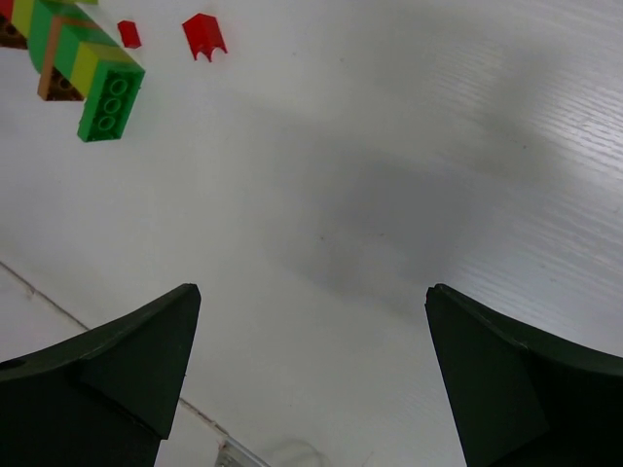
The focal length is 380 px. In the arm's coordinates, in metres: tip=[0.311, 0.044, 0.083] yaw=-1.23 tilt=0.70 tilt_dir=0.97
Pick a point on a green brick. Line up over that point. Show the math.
Green brick: at (109, 102)
Where the gripper would land: (385, 228)
Offset right in the picture ≈ -0.204 m
Offset up in the picture ≈ 0.077 m
Picture right, in the arm's axes = (cos(yaw), sin(yaw)) = (cos(-1.23), sin(-1.23)) = (0.334, -0.942)
Picture up, in the arm's axes = (-sin(yaw), cos(yaw)) = (0.942, 0.334)
Move = offset right * picture right + offset up * picture up = -0.204 * (0.334, -0.942) + 0.077 * (0.942, 0.334) = (0.004, 0.218) m
Target = tip + move = (0.311, 0.044) + (0.004, 0.218) = (0.315, 0.262) m
Length of the move = sqrt(0.004^2 + 0.218^2) = 0.218 m
Lined up to begin with (within 0.02 m)? 0.218 >= 0.02, so no
